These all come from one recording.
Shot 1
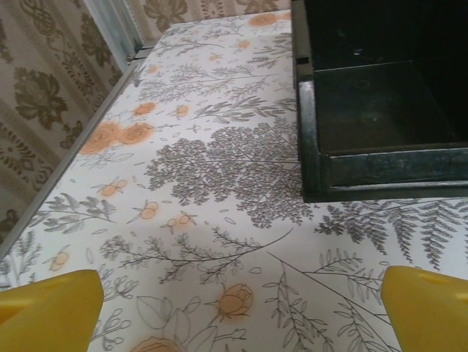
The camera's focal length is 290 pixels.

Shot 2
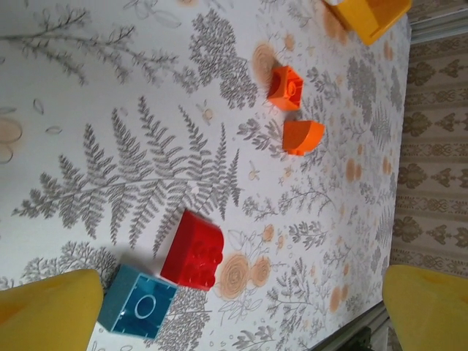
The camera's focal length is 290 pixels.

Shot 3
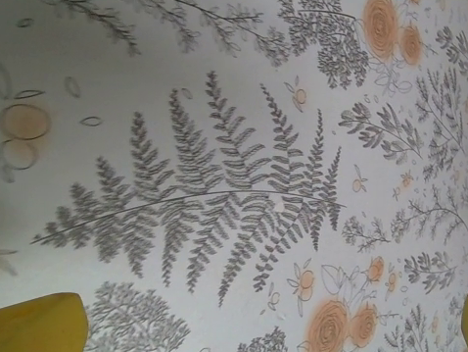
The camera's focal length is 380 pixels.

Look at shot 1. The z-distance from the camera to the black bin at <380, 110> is 9.0 inches.
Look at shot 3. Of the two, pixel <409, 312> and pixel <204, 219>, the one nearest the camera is pixel <204, 219>.
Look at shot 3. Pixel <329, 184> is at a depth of 8.5 inches.
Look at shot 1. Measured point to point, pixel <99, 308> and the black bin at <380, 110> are 9.2 inches apart.
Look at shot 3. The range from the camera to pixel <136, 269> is 5.8 inches.
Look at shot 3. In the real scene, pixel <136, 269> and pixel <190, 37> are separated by 3.6 inches, point to point.
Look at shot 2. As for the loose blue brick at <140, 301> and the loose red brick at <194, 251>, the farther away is the loose red brick.
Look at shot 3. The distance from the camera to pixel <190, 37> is 6.0 inches.
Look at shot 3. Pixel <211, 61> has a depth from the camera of 6.3 inches.
